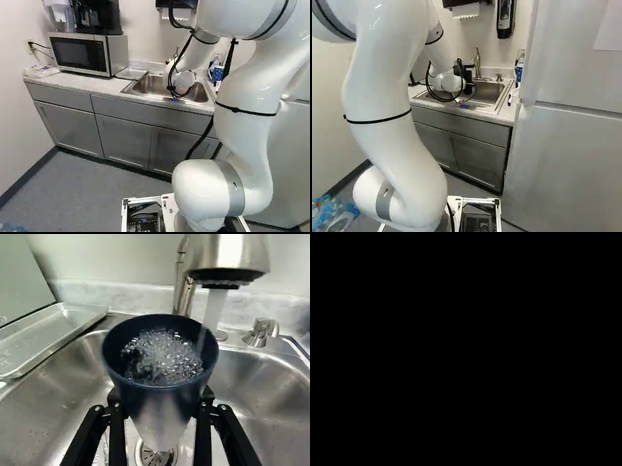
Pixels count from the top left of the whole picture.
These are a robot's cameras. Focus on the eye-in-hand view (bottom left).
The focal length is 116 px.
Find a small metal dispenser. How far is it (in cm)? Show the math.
Position in the image: (261, 332)
Endpoints: (253, 346), (272, 319)
Size in the image = sqrt((272 - 253)**2 + (346 - 319)**2) = 33 px
Real size ~ 7.5 cm
Depth = focal length * real size / size in the image = 116 * 7.5 / 33 = 26.4 cm
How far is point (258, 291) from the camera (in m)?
0.309
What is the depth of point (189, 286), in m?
0.221
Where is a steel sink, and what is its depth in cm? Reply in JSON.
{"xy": [44, 413], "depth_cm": 25.9}
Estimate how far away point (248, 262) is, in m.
0.062
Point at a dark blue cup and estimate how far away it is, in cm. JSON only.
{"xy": [160, 401], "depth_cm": 7.0}
